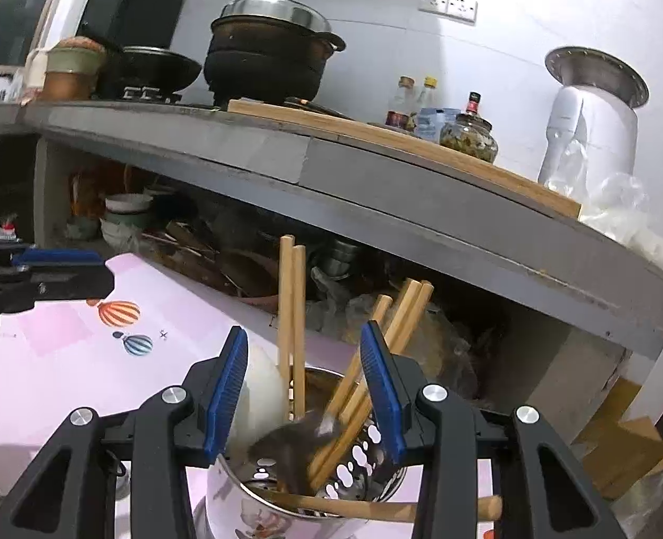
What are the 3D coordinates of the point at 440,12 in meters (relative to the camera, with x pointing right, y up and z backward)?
(0.335, 0.725, -0.673)

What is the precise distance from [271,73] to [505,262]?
0.532m

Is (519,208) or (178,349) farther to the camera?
(178,349)

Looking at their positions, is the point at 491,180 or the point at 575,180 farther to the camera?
the point at 575,180

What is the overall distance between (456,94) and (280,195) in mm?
651

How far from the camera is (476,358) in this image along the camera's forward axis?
1.936 ft

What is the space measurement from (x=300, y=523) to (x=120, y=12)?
141.3cm

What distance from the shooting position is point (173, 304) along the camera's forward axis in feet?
1.459

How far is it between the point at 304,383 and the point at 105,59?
1.233 meters

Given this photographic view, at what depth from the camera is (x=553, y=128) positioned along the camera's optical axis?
47.5cm

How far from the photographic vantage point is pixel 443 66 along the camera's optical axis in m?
0.725

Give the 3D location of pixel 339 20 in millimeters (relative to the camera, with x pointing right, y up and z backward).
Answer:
(42, 759, -781)

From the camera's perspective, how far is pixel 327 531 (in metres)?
0.105

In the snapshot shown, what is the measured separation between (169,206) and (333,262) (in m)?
0.573

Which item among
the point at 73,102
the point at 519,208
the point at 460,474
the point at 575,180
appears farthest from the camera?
the point at 73,102

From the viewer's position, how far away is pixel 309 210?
1.277 ft

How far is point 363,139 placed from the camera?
0.318 meters

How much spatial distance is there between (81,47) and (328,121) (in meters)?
0.959

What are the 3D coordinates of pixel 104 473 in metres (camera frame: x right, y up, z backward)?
(-0.055, -0.053, -0.054)

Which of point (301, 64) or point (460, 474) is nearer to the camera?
point (460, 474)

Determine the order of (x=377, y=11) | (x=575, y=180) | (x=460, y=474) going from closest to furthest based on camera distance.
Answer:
(x=460, y=474), (x=575, y=180), (x=377, y=11)

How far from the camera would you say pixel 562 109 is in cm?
45.6

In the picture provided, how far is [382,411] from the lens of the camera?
3.31 inches
